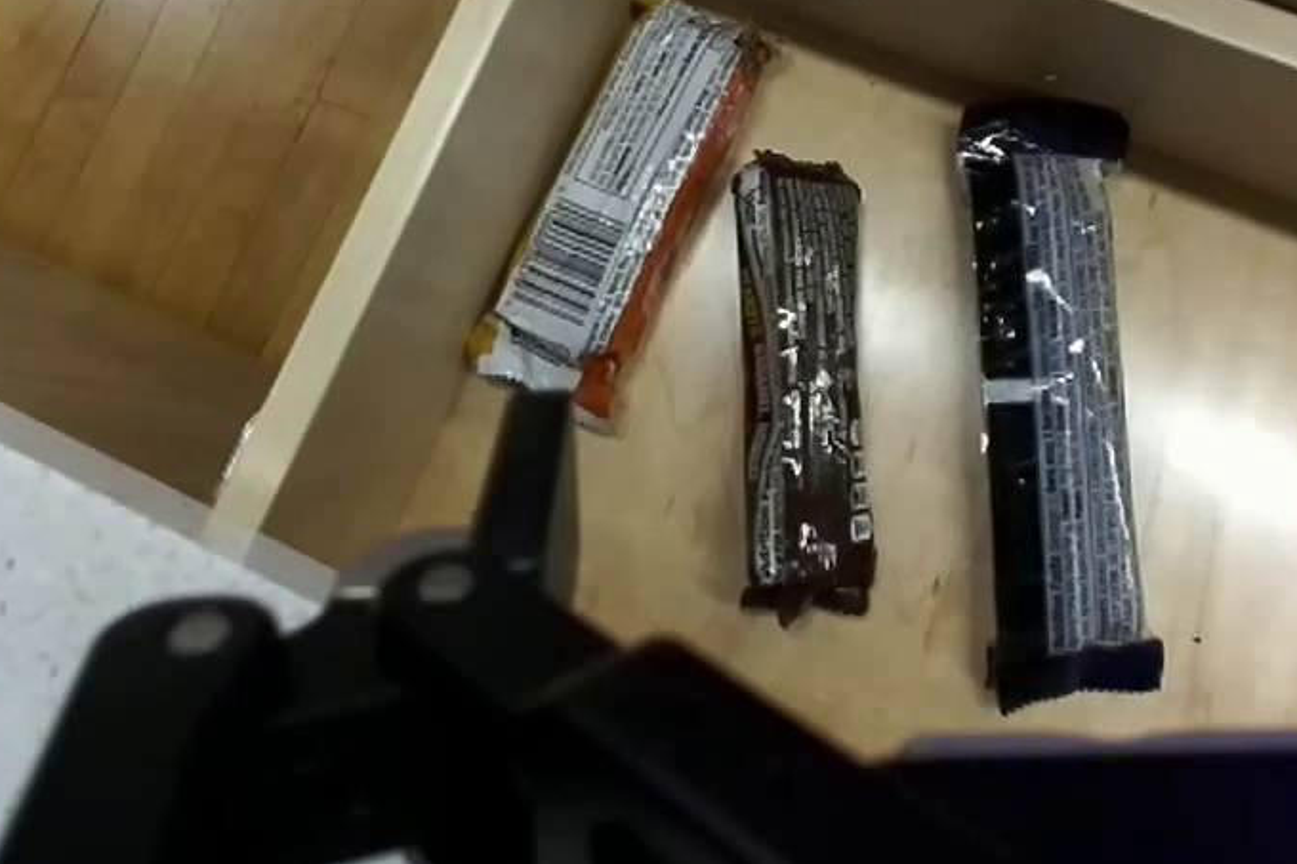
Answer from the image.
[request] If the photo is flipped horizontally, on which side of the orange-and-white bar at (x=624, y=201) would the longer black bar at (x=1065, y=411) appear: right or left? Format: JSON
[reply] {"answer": "left"}
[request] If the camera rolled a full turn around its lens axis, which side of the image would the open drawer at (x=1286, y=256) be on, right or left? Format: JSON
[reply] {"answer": "right"}
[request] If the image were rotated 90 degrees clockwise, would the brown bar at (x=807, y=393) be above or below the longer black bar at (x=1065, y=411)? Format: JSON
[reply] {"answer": "above"}
